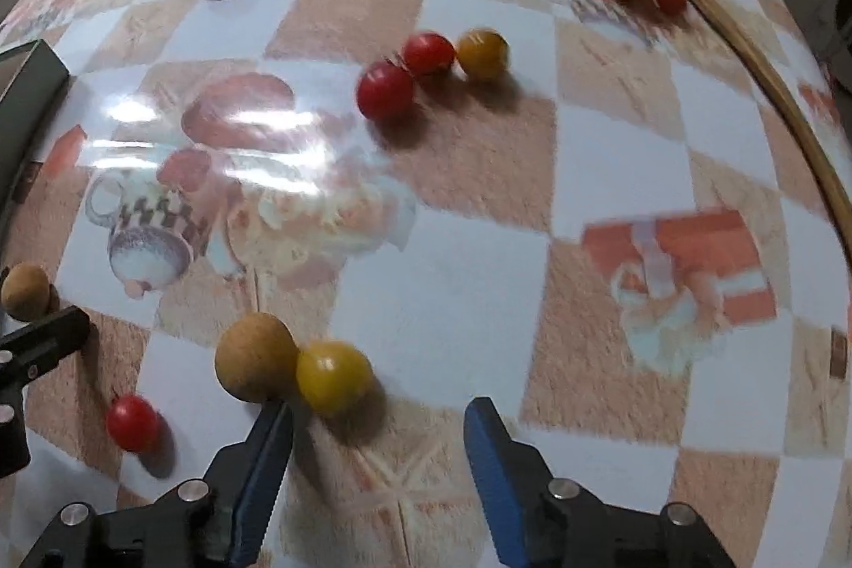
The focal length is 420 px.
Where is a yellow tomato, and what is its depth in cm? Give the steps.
Position in the image: (334, 377)
Opposite edges: (307, 344), (357, 405)
Apparent size = √((357 - 307)² + (405 - 344)²) = 79 px
Actual size ≈ 2.2 cm
Distance = focal length × actual size / apparent size = 420 × 2.2 / 79 = 11.7 cm
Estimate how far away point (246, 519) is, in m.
0.072
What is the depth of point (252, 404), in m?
0.131
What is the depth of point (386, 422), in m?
0.127
